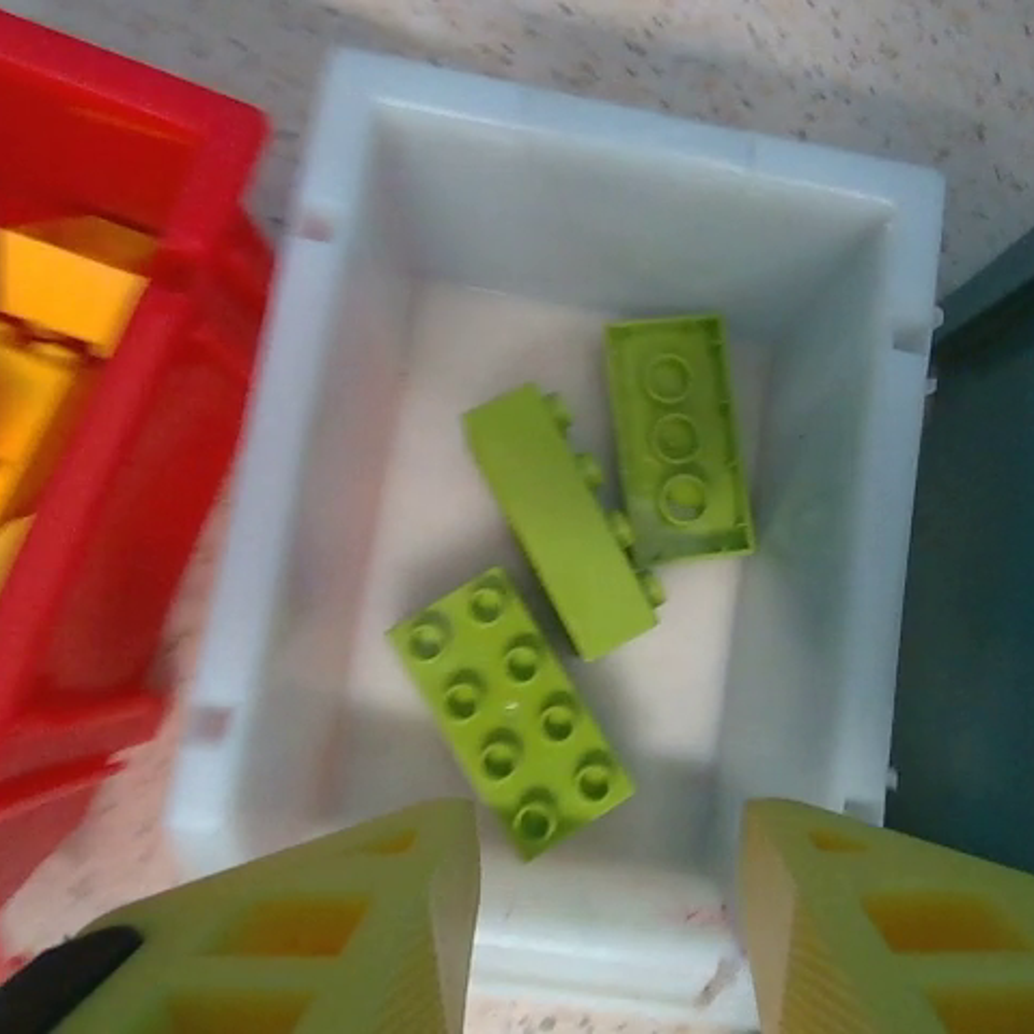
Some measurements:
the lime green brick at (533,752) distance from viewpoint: 19.7 centimeters
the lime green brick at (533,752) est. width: 3.2 centimeters
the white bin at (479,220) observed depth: 18.9 centimeters
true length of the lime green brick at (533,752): 6.2 centimeters
